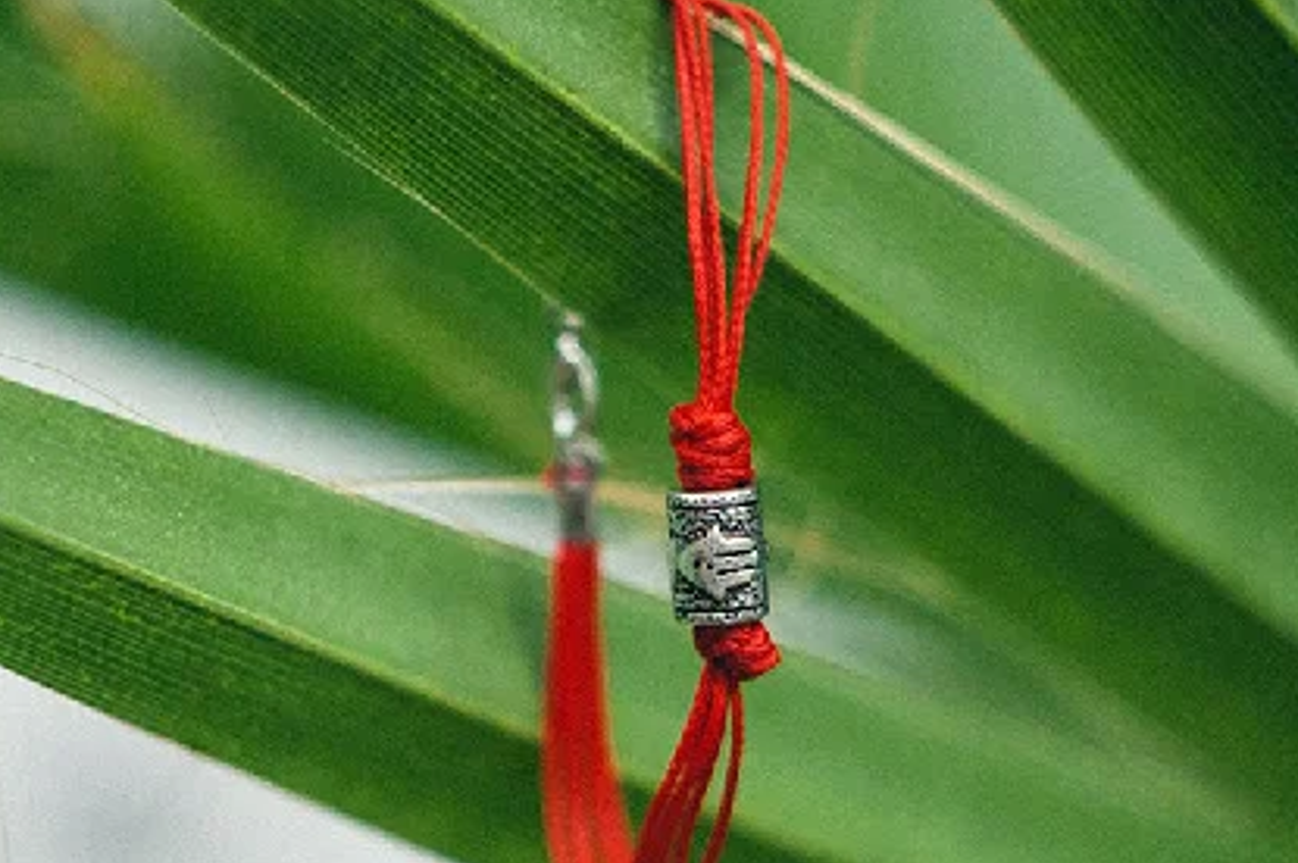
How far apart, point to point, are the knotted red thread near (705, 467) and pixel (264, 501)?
3.9 cm
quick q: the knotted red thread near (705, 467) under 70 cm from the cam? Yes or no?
yes
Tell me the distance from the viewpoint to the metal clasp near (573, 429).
29.9 cm
